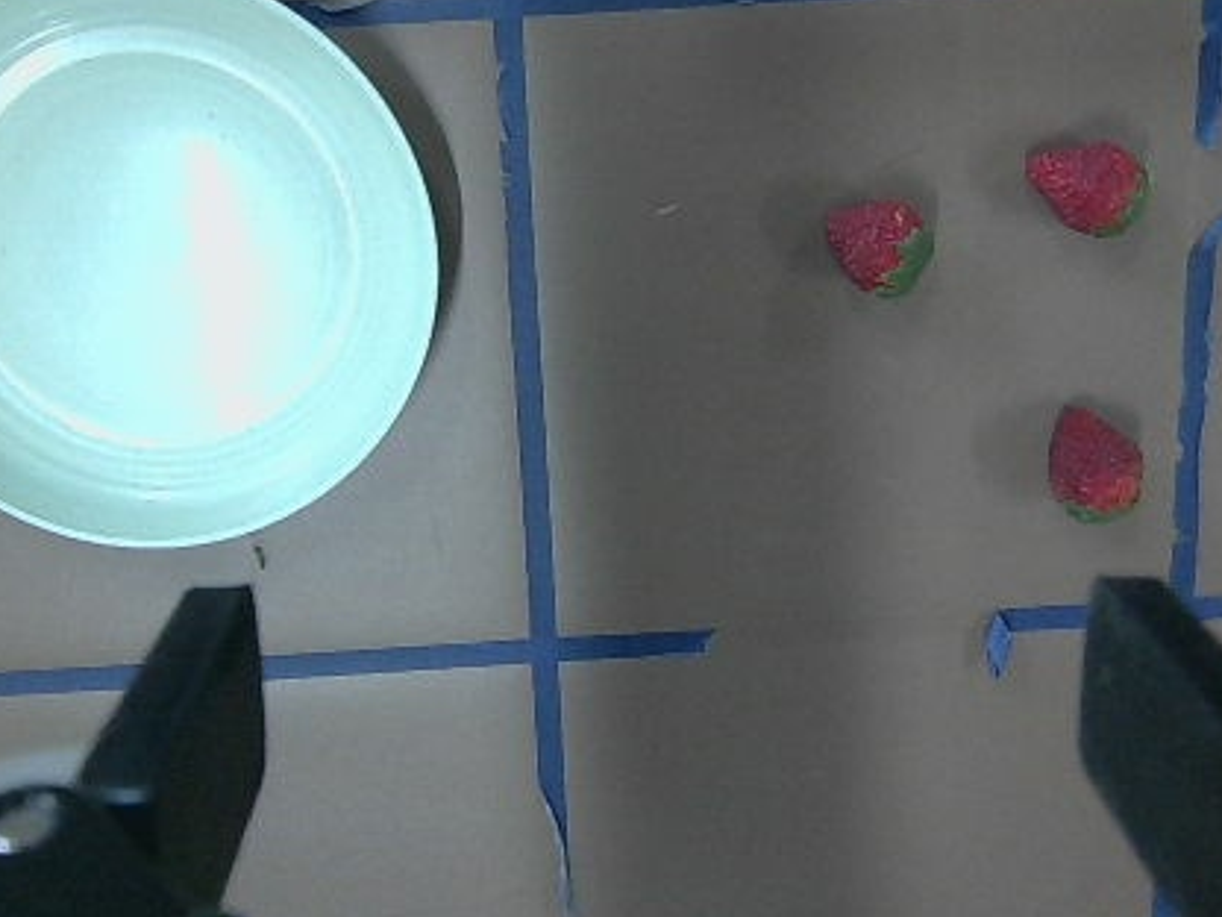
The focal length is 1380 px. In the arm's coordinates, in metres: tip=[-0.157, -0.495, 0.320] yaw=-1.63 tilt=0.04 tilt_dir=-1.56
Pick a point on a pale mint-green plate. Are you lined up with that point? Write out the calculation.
Pale mint-green plate: at (130, 224)
Spot straight below the gripper: (588, 210)
Error right in the image ≈ -0.155 m
Error up in the image ≈ 0.000 m
Image right, in the arm's axes = (cos(yaw), sin(yaw)) = (cos(-1.63), sin(-1.63)) = (-0.059, -0.998)
Image up, in the arm's axes = (-sin(yaw), cos(yaw)) = (0.998, -0.059)
Move = error right · image right + error up · image up = -0.155 · (-0.059, -0.998) + 0.000 · (0.998, -0.059) = (0.009, 0.155) m
New position = tip + move = (-0.157, -0.495) + (0.009, 0.155) = (-0.148, -0.340) m
Distance to move = √(0.009² + 0.155²) = 0.155 m
Lined up (within 0.02 m)? 0.155 ≥ 0.02, so no
